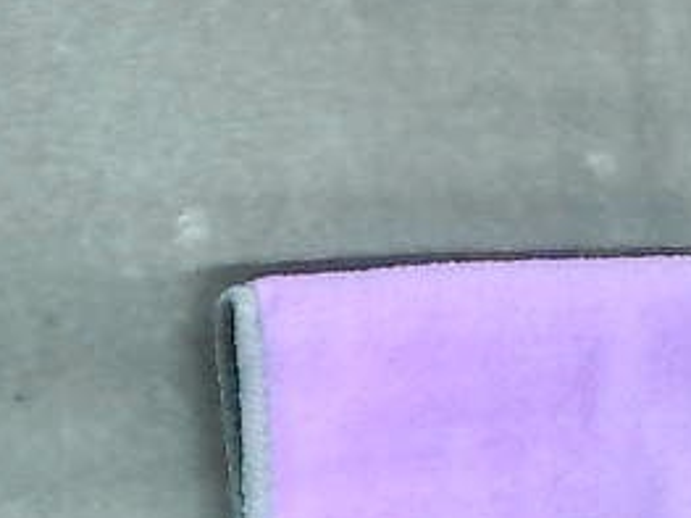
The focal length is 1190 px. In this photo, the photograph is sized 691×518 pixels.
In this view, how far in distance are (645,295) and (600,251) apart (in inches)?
1.01

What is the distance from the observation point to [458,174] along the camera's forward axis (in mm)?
340

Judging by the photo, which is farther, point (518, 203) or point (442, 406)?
point (518, 203)

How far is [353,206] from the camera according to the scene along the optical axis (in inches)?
12.85

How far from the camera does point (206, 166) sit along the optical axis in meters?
0.315

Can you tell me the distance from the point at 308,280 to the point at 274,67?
0.068 m

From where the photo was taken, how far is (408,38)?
34.7 centimetres

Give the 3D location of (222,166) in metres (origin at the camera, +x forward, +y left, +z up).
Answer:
(0.317, 0.032, 0.024)

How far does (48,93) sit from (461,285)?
115 mm

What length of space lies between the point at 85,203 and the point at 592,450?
148 mm

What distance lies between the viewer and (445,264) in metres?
0.315

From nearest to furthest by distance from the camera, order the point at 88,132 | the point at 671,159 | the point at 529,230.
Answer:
1. the point at 88,132
2. the point at 529,230
3. the point at 671,159

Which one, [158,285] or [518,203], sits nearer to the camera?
[158,285]

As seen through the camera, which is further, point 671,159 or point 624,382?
point 671,159

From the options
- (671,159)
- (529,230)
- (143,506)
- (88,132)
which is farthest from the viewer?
(671,159)

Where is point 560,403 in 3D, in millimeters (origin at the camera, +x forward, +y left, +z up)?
(316, -58, -39)

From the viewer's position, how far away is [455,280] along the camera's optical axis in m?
0.309

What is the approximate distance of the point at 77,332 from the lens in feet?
0.959

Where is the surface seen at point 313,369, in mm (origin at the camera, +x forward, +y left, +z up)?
(289, 8, -27)

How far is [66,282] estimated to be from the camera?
29.5 cm

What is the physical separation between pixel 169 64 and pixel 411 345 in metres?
0.098

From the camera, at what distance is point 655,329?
32.9 cm

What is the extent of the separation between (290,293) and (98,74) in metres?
0.078
